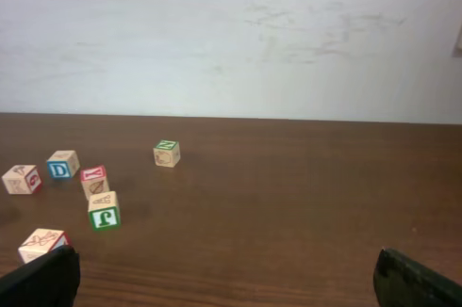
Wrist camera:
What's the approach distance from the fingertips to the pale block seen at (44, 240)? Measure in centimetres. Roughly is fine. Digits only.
16

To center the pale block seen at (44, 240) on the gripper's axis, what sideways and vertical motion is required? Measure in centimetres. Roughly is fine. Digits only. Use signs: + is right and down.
(-18, 13)

